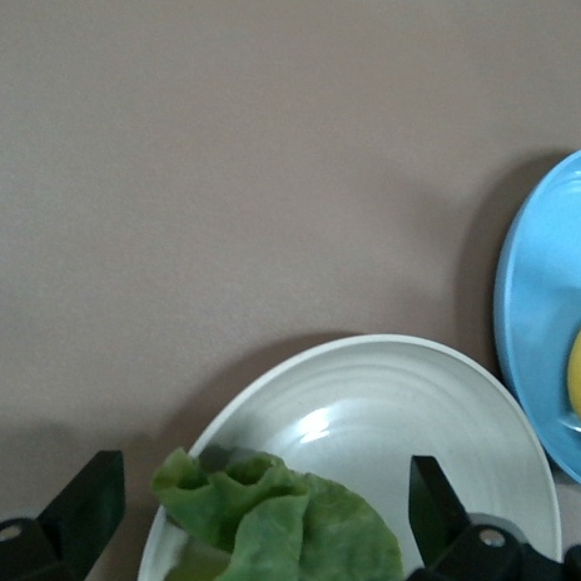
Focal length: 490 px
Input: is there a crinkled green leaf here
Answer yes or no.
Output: Yes
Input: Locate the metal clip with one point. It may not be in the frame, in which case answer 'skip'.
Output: skip
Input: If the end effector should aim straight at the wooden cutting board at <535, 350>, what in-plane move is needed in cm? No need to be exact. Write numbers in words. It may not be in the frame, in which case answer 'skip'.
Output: skip
